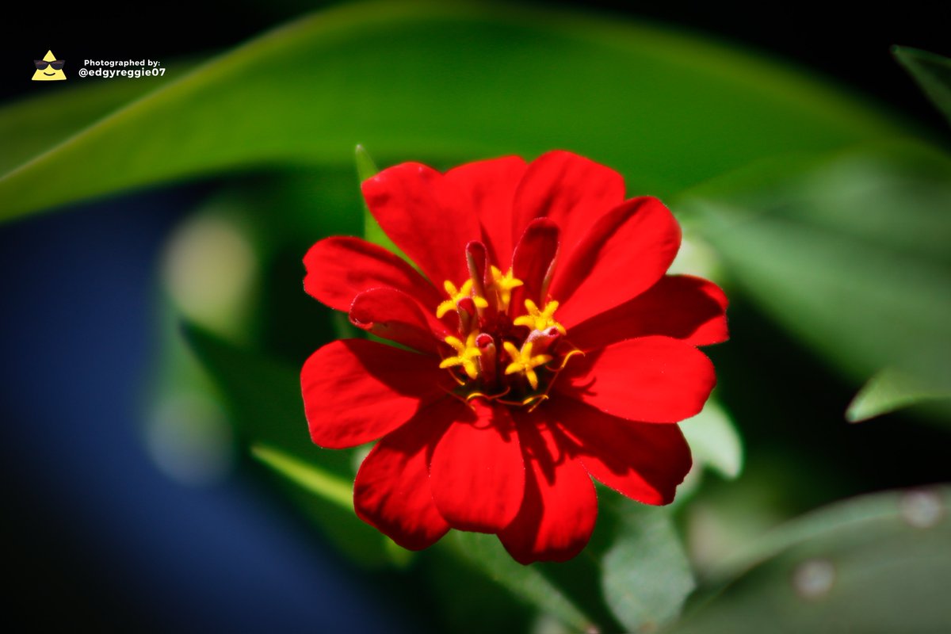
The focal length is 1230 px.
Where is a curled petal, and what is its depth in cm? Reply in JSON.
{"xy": [661, 315], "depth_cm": 15.9}
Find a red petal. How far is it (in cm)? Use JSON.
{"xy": [642, 380], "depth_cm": 15.0}
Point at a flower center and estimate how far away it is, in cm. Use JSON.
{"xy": [502, 340], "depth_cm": 16.6}
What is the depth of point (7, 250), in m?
0.245
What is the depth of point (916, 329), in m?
0.182
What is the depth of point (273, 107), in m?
0.201
